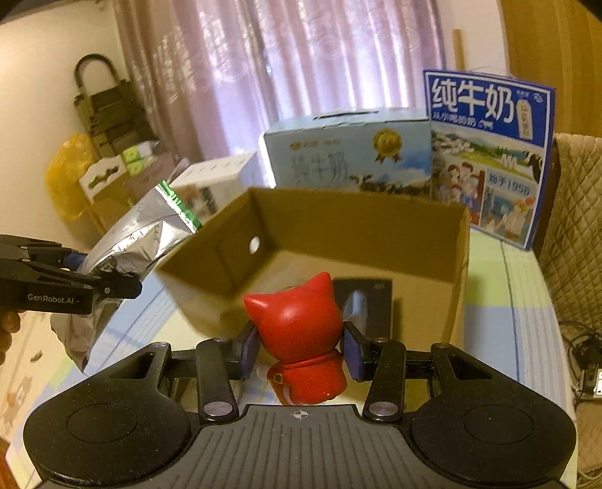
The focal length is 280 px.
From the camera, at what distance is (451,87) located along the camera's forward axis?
1.080 feet

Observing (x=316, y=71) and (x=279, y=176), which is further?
(x=316, y=71)

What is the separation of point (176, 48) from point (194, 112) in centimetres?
43.8

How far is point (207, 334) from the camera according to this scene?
1.166 feet

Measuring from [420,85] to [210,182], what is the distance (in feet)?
3.384

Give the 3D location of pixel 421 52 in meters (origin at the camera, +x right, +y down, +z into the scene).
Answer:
(0.507, -0.875, 0.864)

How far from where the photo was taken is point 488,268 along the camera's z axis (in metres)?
0.364

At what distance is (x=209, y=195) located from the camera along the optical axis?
0.524m

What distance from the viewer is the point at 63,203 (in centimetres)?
109.7

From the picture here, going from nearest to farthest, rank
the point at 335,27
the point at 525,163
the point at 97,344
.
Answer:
the point at 525,163
the point at 97,344
the point at 335,27

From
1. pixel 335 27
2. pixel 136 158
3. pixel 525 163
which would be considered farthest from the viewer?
pixel 136 158

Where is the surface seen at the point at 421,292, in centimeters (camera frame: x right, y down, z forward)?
(16.7, 4.4, 36.4)

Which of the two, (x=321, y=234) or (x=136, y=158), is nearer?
(x=321, y=234)

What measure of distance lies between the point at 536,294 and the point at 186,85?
5.859 ft

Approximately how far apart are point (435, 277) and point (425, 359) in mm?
325

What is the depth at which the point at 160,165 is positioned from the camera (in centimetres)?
119.0

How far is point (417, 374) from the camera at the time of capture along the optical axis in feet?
0.273

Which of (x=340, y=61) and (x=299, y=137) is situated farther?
(x=340, y=61)

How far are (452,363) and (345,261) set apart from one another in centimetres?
36.2

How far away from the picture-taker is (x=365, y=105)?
3.842 feet

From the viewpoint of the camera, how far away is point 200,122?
4.747ft

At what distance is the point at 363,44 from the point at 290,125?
3.125ft

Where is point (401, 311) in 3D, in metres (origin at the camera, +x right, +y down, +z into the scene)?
(0.131, 0.067, 0.348)
